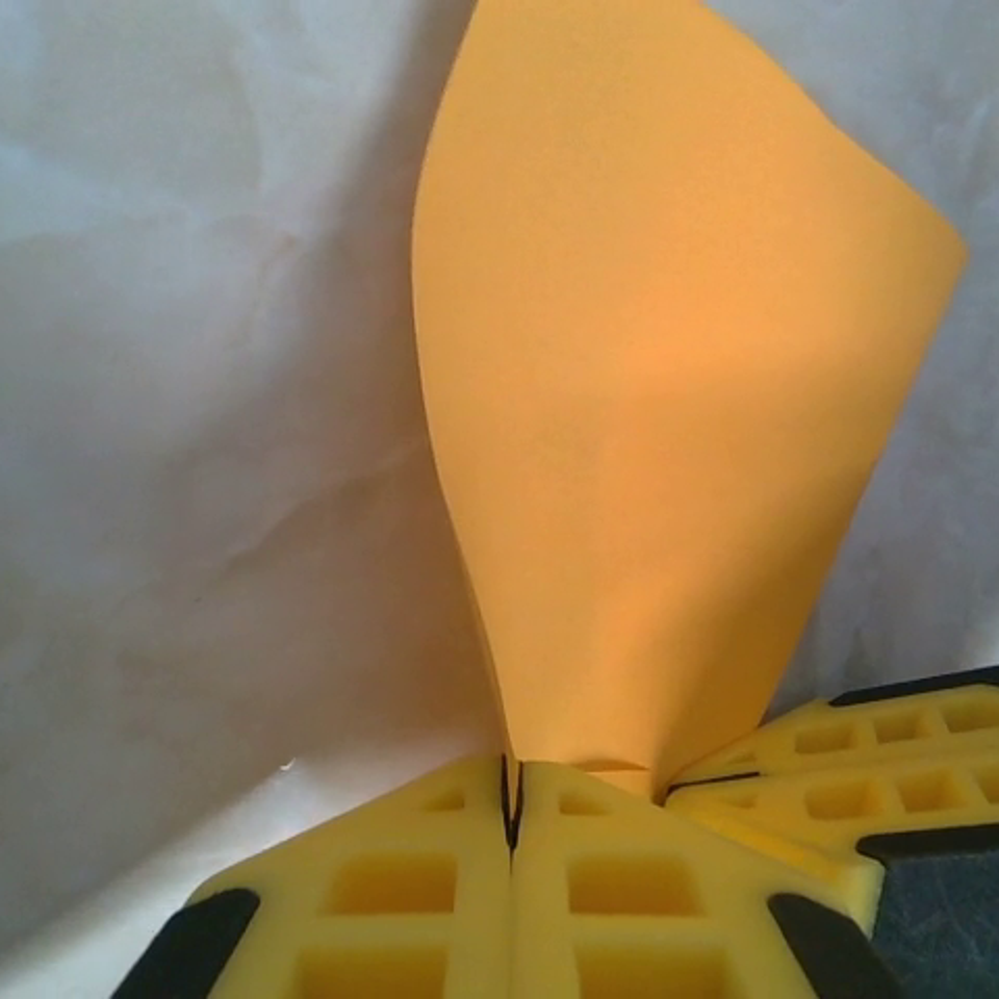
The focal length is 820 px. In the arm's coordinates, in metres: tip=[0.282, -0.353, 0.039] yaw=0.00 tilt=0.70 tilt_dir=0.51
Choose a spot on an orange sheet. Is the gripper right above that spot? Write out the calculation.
Orange sheet: pixel (679, 292)
Spot straight below the gripper: (410, 735)
Error right in the image ≈ 0.044 m
Error up in the image ≈ 0.062 m
Image right, in the arm's axes = (cos(yaw), sin(yaw)) = (cos(0.00), sin(0.00)) = (1.000, 0.000)
Image up, in the arm's axes = (-sin(yaw), cos(yaw)) = (0.000, 1.000)
Move = error right × image right + error up × image up = 0.044 × (1.000, 0.000) + 0.062 × (0.000, 1.000) = (0.044, 0.062) m
Goal = tip + move = (0.282, -0.353) + (0.044, 0.062) = (0.326, -0.291) m
Distance to move = √(0.044² + 0.062²) = 0.076 m
Lined up (within 0.02 m)? 0.076 ≥ 0.02, so no
